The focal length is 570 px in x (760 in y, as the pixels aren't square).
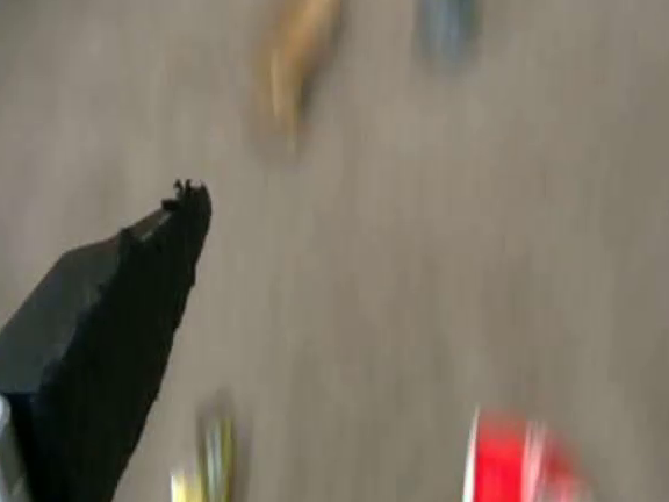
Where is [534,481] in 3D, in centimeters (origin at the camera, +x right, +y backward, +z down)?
(13.8, -38.0, 11.9)

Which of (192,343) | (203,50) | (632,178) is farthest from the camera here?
(203,50)

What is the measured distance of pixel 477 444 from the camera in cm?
40.8

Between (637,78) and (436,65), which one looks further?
(436,65)

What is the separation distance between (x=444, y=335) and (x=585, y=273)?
121 millimetres

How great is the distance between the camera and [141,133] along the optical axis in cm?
72.9

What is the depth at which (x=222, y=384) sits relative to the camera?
0.53 meters

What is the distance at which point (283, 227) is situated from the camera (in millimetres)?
579

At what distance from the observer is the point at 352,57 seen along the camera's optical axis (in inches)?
25.49

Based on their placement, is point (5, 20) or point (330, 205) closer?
point (330, 205)

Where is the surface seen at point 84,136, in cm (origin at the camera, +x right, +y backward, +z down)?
(-32.3, -76.9, -11.3)

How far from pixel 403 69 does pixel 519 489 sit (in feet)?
1.18

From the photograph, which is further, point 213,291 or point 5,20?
point 5,20

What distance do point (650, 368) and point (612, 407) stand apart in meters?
0.04

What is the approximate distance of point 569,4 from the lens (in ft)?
1.85

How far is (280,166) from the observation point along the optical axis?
2.020 ft

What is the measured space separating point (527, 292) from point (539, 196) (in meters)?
0.07

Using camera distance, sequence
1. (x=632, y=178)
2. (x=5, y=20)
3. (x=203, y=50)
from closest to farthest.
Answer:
1. (x=632, y=178)
2. (x=203, y=50)
3. (x=5, y=20)

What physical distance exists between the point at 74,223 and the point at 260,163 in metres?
0.24

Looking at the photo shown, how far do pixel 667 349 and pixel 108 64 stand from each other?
75.0 cm

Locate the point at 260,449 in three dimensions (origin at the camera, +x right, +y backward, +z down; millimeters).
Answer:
(-60, -487, 123)

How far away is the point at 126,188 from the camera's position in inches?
27.29

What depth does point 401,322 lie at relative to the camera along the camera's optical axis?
1.592ft
